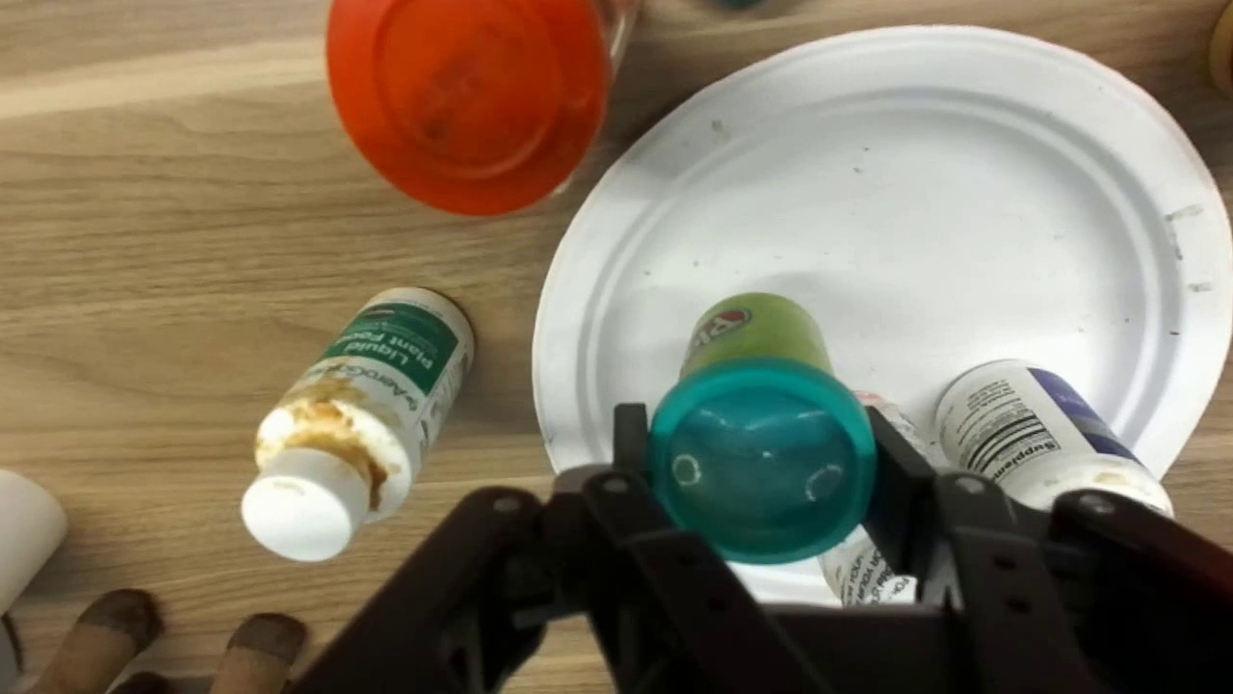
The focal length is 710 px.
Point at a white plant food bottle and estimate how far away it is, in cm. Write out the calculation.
Pixel: (349, 432)
Edges: (302, 376), (417, 475)
Span in the image = sqrt((417 - 302)^2 + (475 - 376)^2) = 152 px
True span: about 4.1 cm
Distance from the camera = focal length * true span / span in the image = 710 * 4.1 / 152 = 19.2 cm
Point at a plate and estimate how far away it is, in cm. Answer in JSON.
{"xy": [931, 179], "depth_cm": 21.4}
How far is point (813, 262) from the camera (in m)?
0.23
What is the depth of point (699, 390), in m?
0.15
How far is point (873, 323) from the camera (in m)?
0.24
